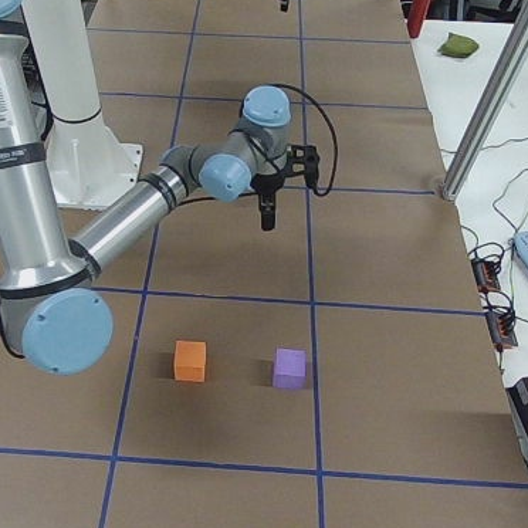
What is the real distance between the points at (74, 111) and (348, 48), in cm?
114.4
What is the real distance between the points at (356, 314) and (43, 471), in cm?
75.5
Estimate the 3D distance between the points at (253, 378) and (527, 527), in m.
0.57
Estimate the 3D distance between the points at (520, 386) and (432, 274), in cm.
31.9
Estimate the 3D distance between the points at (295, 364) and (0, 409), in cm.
61.3
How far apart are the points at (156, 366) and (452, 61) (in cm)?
176.4
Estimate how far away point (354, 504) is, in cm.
97.1
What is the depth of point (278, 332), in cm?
118.9
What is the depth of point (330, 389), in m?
1.11
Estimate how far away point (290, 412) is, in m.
1.08
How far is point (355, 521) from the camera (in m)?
0.95
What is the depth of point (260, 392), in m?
1.10
